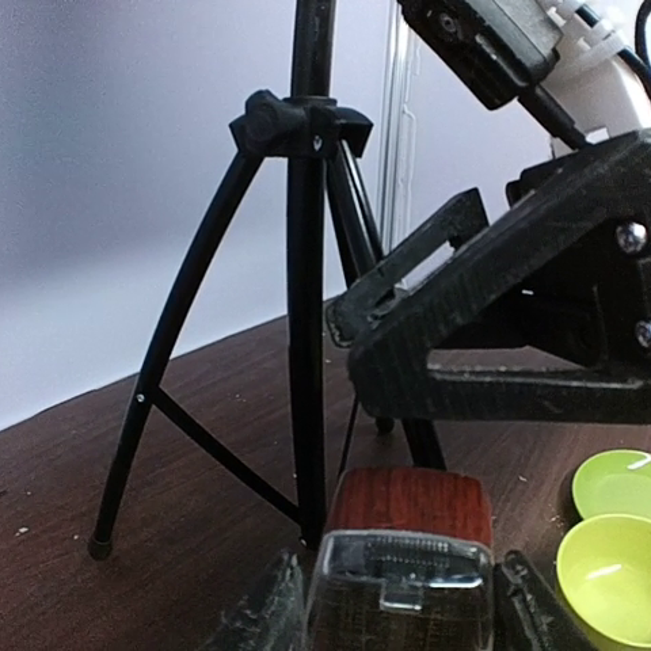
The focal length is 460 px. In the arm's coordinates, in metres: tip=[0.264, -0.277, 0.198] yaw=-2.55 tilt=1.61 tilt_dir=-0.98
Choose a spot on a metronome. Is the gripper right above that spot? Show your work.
Metronome: at (407, 543)
Going straight down, the gripper lands at: (398, 576)
Gap right in the picture ≈ 0.000 m
Gap up in the picture ≈ -0.005 m (measured in the arm's xy plane; from this camera angle, the point appears above the landing spot)
Picture right, in the arm's axes = (cos(yaw), sin(yaw)) = (cos(-2.55), sin(-2.55)) = (-0.830, -0.558)
Picture up, in the arm's axes = (-sin(yaw), cos(yaw)) = (0.558, -0.830)
Move = gap right × picture right + gap up × picture up = 0.000 × (-0.830, -0.558) + (-0.005) × (0.558, -0.830) = (-0.003, 0.004) m
Goal = tip + move = (0.264, -0.277) + (-0.003, 0.004) = (0.261, -0.273) m
Length of the move = √((-0.003)² + 0.004²) = 0.005 m
Lined up (within 0.02 m)? 0.005 < 0.02, so yes
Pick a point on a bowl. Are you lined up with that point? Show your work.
Bowl: at (634, 583)
Going straight down, the gripper lands at: (398, 576)
Gap right in the picture ≈ 0.181 m
Gap up in the picture ≈ 0.119 m
Picture right, in the arm's axes = (cos(yaw), sin(yaw)) = (cos(-2.55), sin(-2.55)) = (-0.830, -0.558)
Picture up, in the arm's axes = (-sin(yaw), cos(yaw)) = (0.558, -0.830)
Move = gap right × picture right + gap up × picture up = 0.181 × (-0.830, -0.558) + 0.119 × (0.558, -0.830) = (-0.084, -0.200) m
Goal = tip + move = (0.264, -0.277) + (-0.084, -0.200) = (0.180, -0.477) m
Length of the move = √((-0.084)² + (-0.200)²) = 0.217 m
Lined up (within 0.02 m)? 0.217 ≥ 0.02, so no
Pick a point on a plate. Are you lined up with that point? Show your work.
Plate: at (647, 495)
Going straight down, the gripper lands at: (398, 576)
Gap right in the picture ≈ 0.243 m
Gap up in the picture ≈ 0.222 m
Picture right, in the arm's axes = (cos(yaw), sin(yaw)) = (cos(-2.55), sin(-2.55)) = (-0.830, -0.558)
Picture up, in the arm's axes = (-sin(yaw), cos(yaw)) = (0.558, -0.830)
Move = gap right × picture right + gap up × picture up = 0.243 × (-0.830, -0.558) + 0.222 × (0.558, -0.830) = (-0.078, -0.320) m
Goal = tip + move = (0.264, -0.277) + (-0.078, -0.320) = (0.186, -0.597) m
Length of the move = √((-0.078)² + (-0.320)²) = 0.329 m
Lined up (within 0.02 m)? 0.329 ≥ 0.02, so no
